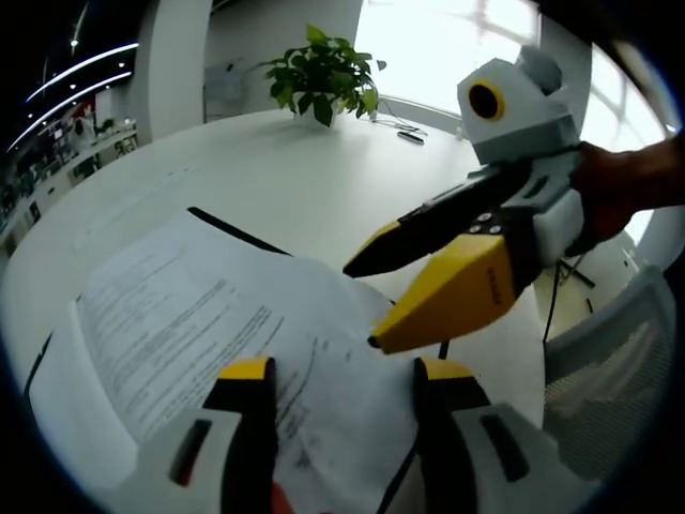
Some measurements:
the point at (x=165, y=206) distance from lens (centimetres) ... 24
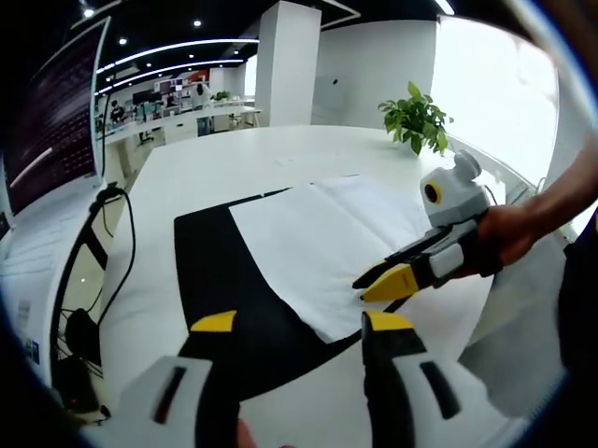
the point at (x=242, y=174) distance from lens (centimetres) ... 48
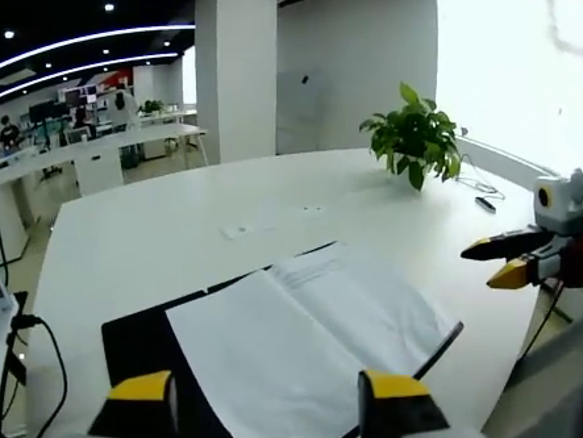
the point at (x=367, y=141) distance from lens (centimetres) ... 284
